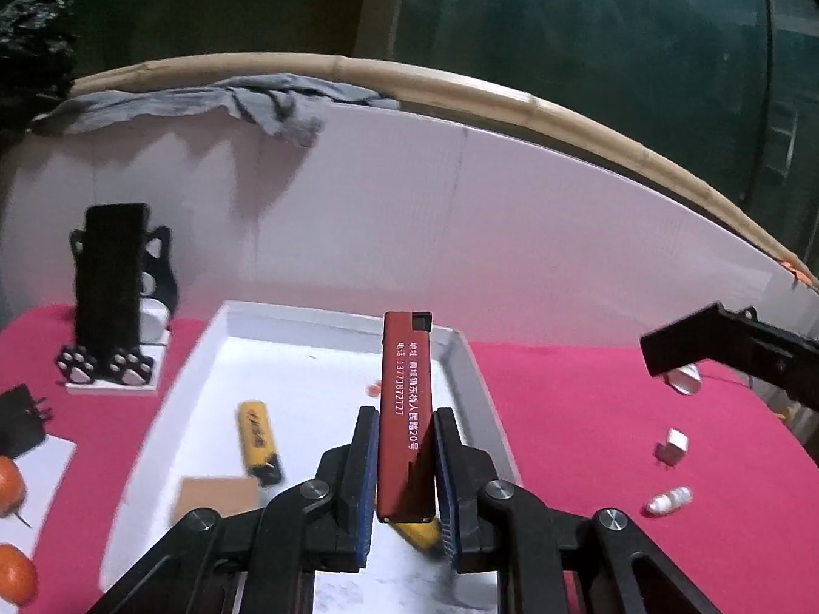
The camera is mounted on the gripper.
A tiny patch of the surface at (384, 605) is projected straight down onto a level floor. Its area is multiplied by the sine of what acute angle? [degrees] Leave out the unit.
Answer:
89
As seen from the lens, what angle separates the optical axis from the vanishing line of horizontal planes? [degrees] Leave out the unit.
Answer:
27
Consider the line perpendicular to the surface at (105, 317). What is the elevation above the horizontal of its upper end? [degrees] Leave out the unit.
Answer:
36
